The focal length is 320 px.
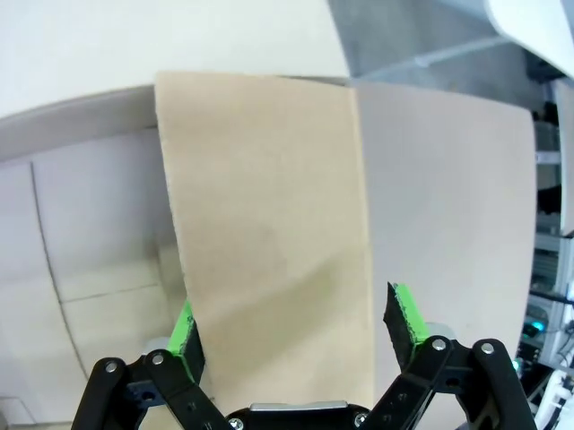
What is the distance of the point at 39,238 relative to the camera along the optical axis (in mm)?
206

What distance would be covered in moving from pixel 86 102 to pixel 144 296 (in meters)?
0.170

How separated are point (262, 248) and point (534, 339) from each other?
1593 mm

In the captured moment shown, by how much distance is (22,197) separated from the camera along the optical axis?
0.644 ft

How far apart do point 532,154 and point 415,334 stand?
553 millimetres

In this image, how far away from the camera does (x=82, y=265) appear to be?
223mm

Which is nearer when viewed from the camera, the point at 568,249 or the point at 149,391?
the point at 149,391

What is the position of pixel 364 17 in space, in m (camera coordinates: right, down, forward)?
(0.351, -0.940, 1.255)

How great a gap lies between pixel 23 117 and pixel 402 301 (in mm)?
190

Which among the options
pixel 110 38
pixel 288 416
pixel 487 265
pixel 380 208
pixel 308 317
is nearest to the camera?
pixel 288 416

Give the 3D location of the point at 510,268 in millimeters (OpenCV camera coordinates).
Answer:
(379, 77, 459)

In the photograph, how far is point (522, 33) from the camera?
1.484ft

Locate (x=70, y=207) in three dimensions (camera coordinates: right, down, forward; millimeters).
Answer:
(-170, -12, 215)

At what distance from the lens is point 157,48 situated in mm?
132

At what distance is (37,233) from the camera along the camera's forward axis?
204 mm

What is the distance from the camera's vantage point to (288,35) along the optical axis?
0.529ft

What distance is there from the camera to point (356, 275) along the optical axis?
193 mm

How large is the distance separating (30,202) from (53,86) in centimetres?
13.6

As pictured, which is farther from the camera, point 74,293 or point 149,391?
point 74,293

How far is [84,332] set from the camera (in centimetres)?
22.7

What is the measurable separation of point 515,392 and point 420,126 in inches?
12.98

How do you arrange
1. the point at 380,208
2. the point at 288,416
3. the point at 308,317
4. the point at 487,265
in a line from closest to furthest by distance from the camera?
the point at 288,416
the point at 308,317
the point at 380,208
the point at 487,265
